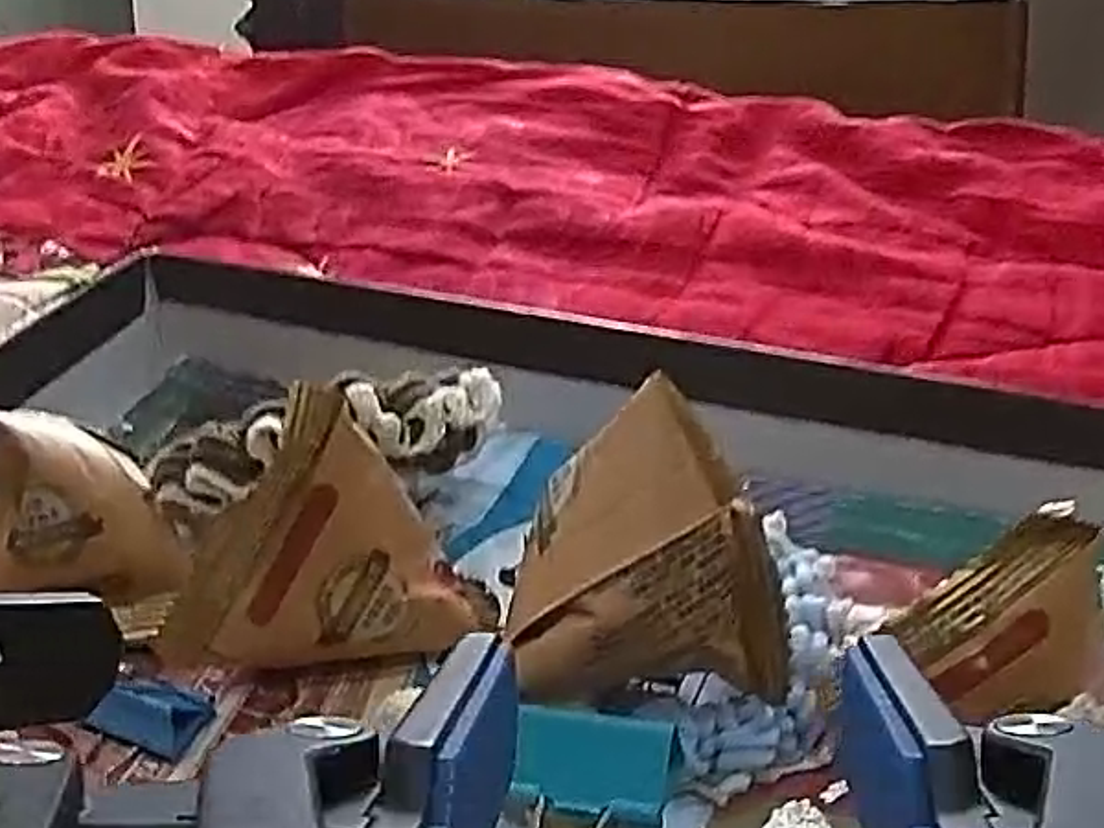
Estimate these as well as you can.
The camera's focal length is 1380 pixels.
How wide is the tall brown packet @ (646, 573) from the gripper's point of view? Just about 0.039 m.
If I'm looking through this camera, how far away is the tall brown packet @ (646, 573)? About 0.217 m from the camera.
